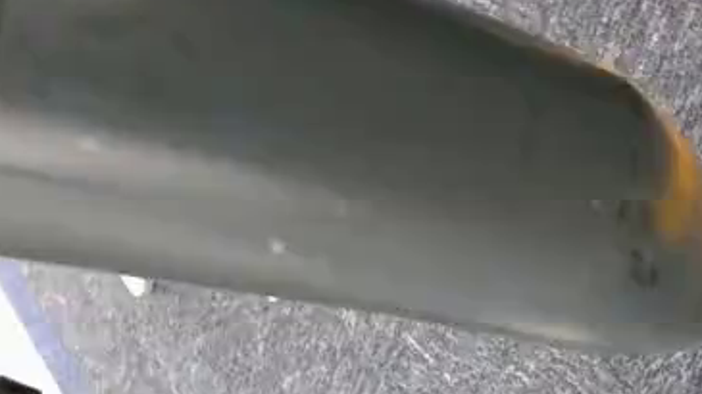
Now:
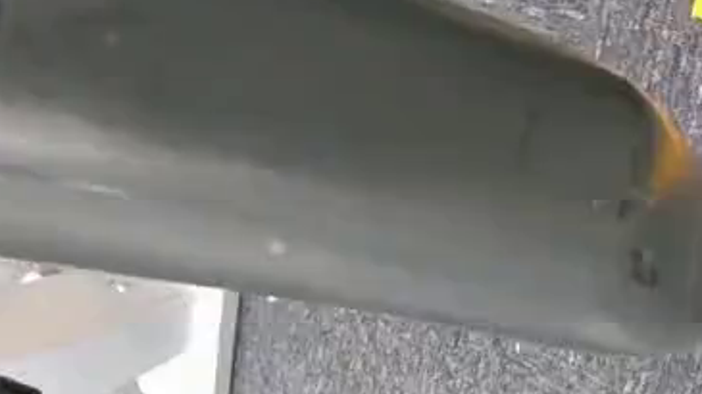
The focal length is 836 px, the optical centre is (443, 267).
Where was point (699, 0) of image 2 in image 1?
out of view
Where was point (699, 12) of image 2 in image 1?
out of view
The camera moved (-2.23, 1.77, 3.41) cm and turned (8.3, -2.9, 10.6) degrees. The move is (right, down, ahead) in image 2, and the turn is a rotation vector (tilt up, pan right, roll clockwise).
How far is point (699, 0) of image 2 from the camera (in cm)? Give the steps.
In image 1: out of view, so can't triangulate
Depth by eye: about 58.6 cm
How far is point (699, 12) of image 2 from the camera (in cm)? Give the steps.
In image 1: out of view, so can't triangulate
Depth by eye: about 58.7 cm
